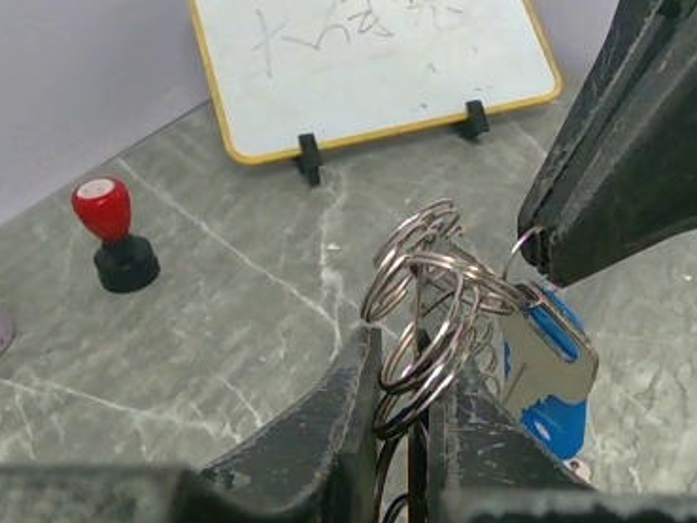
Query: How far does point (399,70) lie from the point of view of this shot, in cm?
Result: 64.5 centimetres
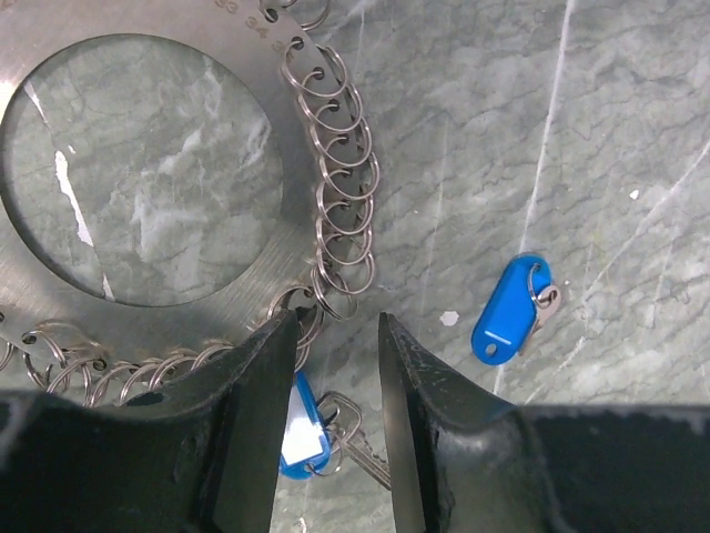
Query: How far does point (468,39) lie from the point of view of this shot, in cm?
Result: 15.9 centimetres
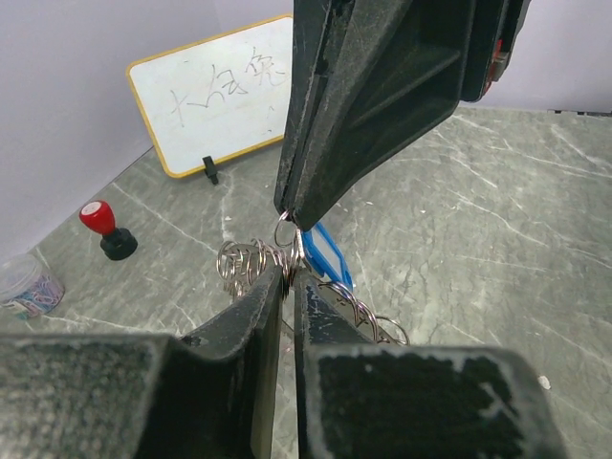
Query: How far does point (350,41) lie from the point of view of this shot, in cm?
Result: 10.4 centimetres
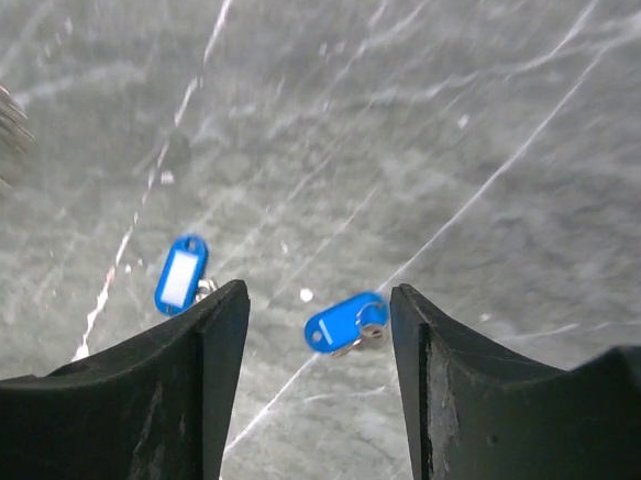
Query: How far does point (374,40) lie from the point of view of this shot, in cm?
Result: 25.2 centimetres
